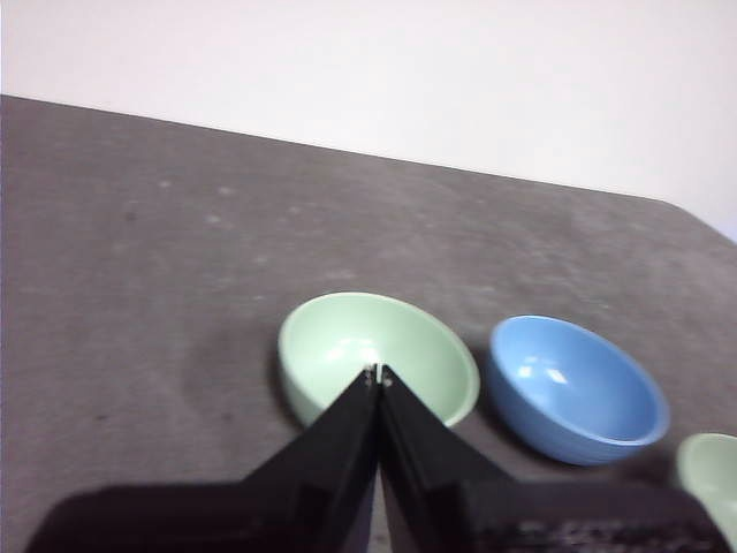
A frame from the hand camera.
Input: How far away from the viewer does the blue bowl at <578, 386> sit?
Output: 18.0 inches
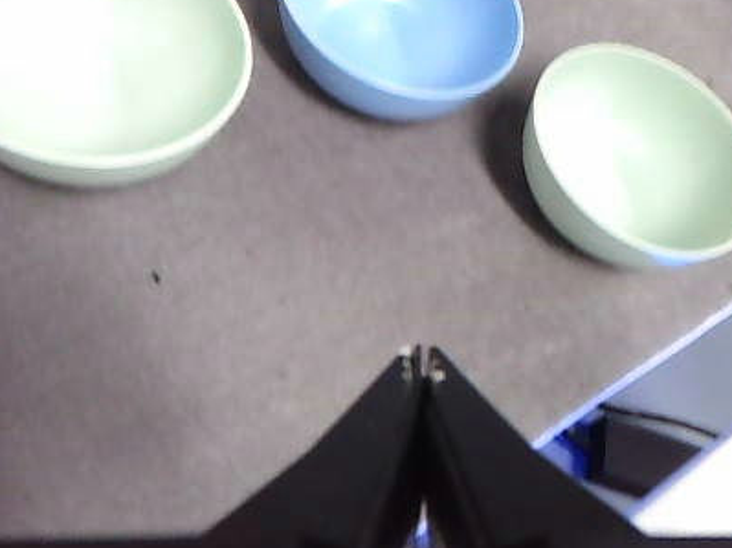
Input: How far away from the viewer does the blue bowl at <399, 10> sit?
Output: 19.3 inches
